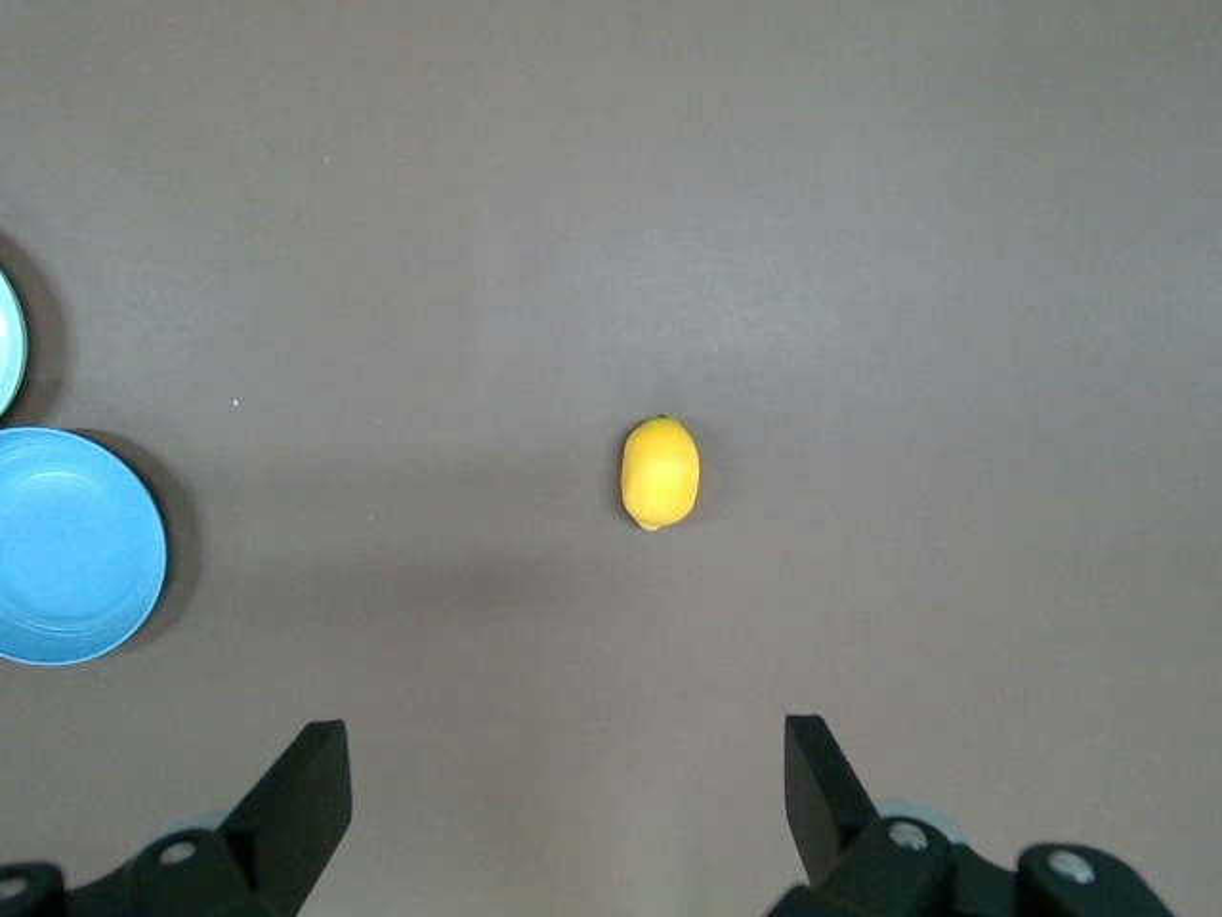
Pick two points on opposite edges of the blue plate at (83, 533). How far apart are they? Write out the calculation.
Actual size: about 18.6 cm
Opposite edges: (84, 438), (84, 660)
Size in pixels = 660 - 438 = 222 px
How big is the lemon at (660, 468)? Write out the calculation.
Actual size: about 8.4 cm
Opposite edges: (660, 417), (660, 526)
Size in pixels = 526 - 417 = 109 px
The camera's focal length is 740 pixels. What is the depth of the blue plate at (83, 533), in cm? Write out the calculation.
Depth = focal length * actual size / size in pixels = 740 * 18.6 / 222 = 62.0 cm
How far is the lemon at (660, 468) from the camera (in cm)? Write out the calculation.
Depth = focal length * actual size / size in pixels = 740 * 8.4 / 109 = 57.0 cm
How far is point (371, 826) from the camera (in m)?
0.659
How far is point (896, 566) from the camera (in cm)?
63.6
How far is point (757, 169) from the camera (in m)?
0.590
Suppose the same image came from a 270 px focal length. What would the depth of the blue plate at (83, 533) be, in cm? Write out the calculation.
Depth = focal length * actual size / size in pixels = 270 * 18.6 / 222 = 22.6 cm
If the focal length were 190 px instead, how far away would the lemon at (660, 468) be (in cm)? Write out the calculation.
Depth = focal length * actual size / size in pixels = 190 * 8.4 / 109 = 14.6 cm
